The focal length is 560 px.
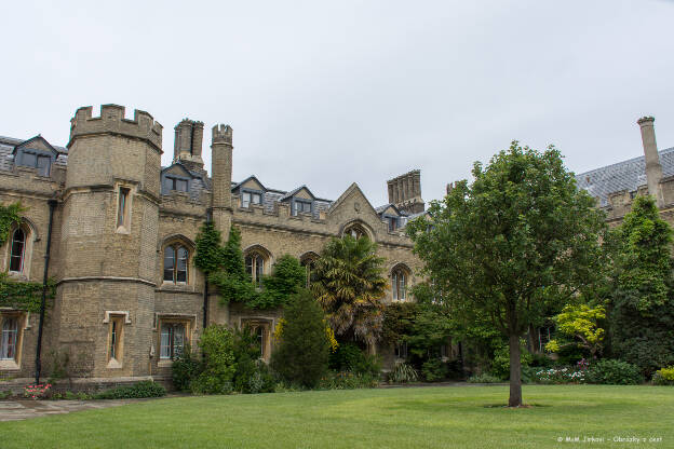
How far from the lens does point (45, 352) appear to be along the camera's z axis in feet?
64.2

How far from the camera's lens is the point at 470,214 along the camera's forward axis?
1341cm

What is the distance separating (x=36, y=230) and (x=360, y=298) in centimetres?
1320

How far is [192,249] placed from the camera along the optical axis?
23641mm

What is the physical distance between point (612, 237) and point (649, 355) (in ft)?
42.3

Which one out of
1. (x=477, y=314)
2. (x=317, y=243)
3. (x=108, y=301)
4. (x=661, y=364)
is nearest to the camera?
(x=477, y=314)

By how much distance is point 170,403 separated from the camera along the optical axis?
1503 centimetres

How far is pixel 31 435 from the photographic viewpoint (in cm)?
893

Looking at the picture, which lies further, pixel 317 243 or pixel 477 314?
pixel 317 243

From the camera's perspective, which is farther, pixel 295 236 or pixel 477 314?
pixel 295 236

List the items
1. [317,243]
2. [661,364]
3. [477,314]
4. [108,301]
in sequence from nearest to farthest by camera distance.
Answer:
[477,314] < [108,301] < [661,364] < [317,243]

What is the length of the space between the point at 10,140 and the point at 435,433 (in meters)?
22.4

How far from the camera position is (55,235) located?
2086cm

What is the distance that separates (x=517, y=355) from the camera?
13.6 metres

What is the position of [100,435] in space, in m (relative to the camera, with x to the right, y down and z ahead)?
(-3.75, 3.35, 8.86)

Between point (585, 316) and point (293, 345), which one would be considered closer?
point (293, 345)

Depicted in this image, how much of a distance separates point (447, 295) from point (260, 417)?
6318mm

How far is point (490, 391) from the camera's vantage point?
1923 centimetres

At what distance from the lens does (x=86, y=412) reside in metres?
12.7

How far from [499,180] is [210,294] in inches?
552

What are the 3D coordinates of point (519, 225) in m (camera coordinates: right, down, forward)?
(4.16, 0.01, 12.76)

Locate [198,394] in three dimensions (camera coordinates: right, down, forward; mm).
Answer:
(-4892, 5996, 19656)

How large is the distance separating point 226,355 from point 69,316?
17.9ft
